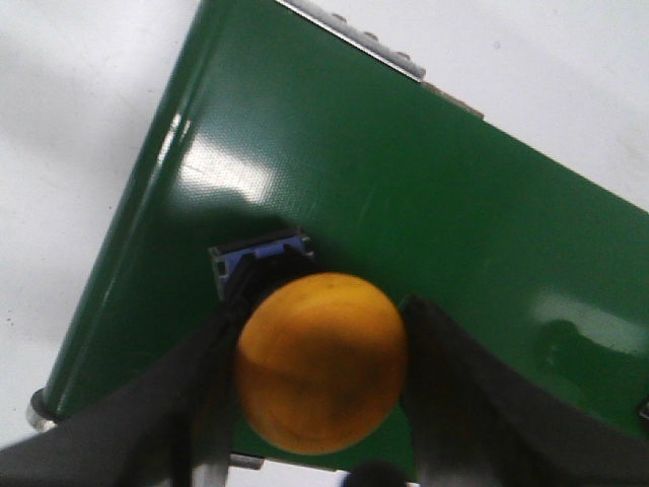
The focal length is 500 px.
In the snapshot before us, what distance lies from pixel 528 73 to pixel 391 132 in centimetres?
14.6

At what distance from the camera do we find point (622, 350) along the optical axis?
0.246m

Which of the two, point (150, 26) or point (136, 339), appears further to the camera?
point (150, 26)

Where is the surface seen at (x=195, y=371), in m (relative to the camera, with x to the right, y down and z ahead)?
(-0.022, 0.025, 0.084)

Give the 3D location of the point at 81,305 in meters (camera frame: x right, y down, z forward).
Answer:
(-0.079, 0.027, 0.164)

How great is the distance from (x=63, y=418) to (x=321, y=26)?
15.3cm

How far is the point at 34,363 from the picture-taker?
8.78 inches

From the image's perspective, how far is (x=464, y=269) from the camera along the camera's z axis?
0.206 m

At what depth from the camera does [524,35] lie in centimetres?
28.2

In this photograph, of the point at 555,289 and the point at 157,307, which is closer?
the point at 157,307

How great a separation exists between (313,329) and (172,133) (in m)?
0.092

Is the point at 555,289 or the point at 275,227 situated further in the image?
the point at 555,289

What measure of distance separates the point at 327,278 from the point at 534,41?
243 millimetres

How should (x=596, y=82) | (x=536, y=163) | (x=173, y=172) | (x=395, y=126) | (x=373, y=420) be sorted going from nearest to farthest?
(x=373, y=420) < (x=173, y=172) < (x=395, y=126) < (x=536, y=163) < (x=596, y=82)

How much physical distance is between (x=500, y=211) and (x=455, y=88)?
9.3 centimetres

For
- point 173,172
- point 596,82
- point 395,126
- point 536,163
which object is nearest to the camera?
point 173,172

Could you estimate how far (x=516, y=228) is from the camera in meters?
0.212

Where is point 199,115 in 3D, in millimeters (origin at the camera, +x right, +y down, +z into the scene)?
(-41, -35, 161)

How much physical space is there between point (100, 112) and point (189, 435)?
0.175 meters

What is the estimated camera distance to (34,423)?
16.3 cm

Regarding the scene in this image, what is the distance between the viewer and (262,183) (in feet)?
0.562

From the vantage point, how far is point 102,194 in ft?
0.720

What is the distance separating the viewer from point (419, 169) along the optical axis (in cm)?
19.1
